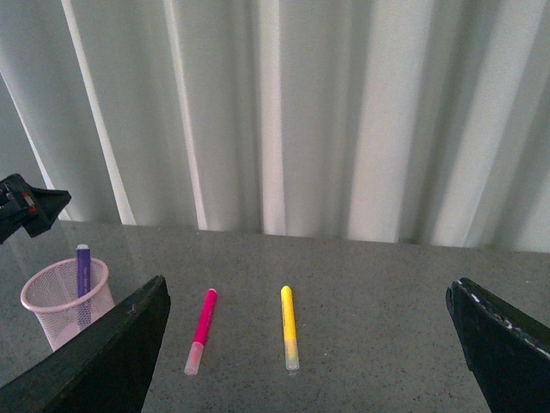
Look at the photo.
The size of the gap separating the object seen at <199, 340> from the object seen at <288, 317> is 94 millimeters.
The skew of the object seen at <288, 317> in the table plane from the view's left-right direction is 88 degrees.
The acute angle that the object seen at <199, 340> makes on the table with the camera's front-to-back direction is 3 degrees.
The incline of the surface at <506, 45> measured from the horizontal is 85 degrees.
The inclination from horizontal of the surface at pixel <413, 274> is 0 degrees.
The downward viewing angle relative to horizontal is 28 degrees.
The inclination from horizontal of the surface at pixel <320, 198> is 87 degrees.
